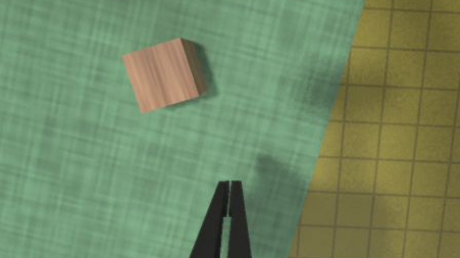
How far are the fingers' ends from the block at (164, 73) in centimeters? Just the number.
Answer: 7.2
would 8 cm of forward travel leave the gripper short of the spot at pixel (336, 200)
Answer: No
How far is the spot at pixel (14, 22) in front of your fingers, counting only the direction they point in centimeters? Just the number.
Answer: 9.1
